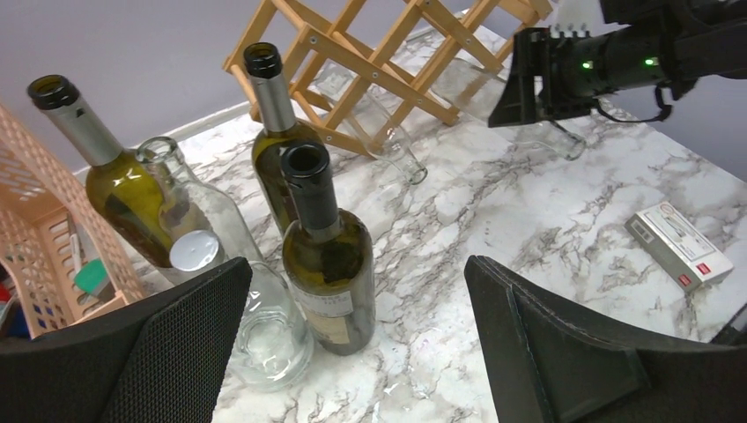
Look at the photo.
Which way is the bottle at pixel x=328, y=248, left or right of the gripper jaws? Going by the photo, left.
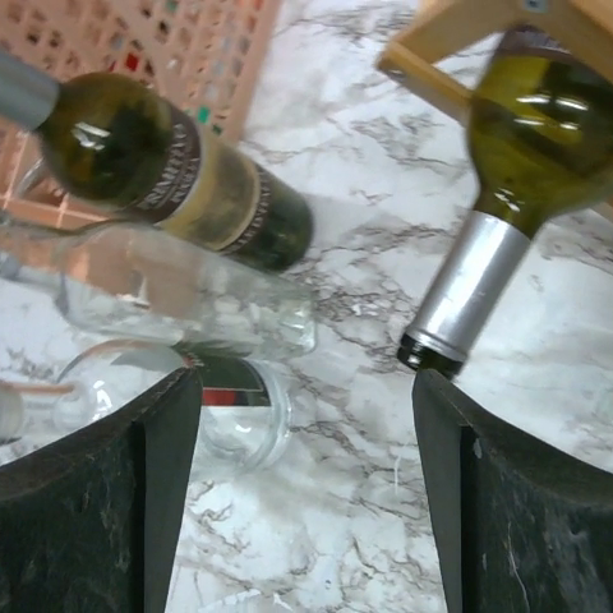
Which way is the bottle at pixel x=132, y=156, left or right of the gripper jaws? Going by the photo, left.
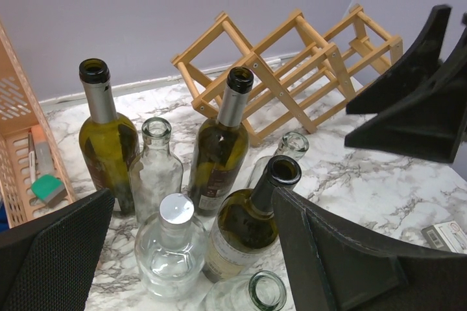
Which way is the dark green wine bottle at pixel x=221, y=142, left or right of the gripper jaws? Going by the photo, right.
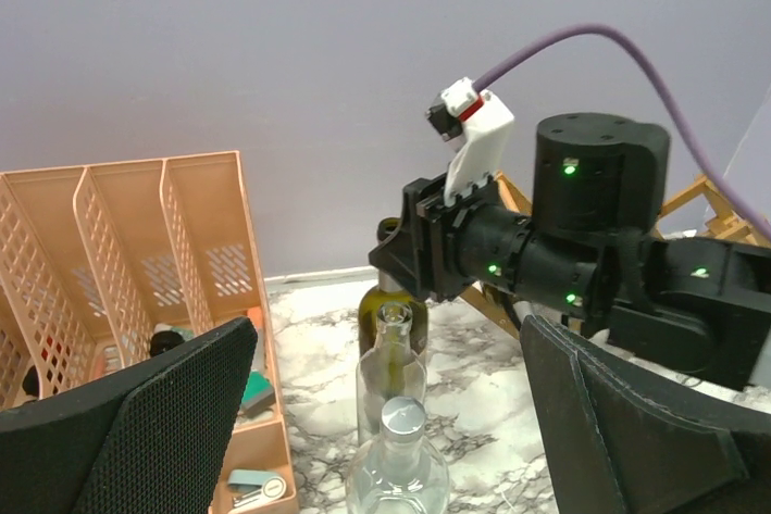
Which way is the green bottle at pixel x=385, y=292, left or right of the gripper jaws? Going by the photo, left.
